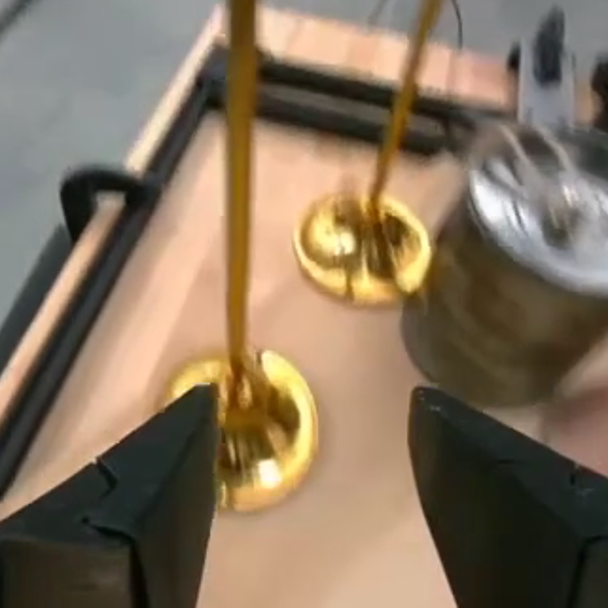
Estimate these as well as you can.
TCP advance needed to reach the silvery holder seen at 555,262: 92mm
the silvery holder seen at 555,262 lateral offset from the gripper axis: right by 84mm
